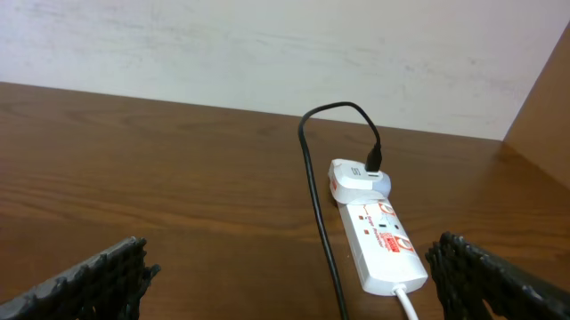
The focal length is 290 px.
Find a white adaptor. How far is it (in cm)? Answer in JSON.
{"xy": [393, 275], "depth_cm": 26.9}
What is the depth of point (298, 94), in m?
0.592
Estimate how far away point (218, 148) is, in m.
0.465
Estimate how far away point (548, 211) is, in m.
0.433
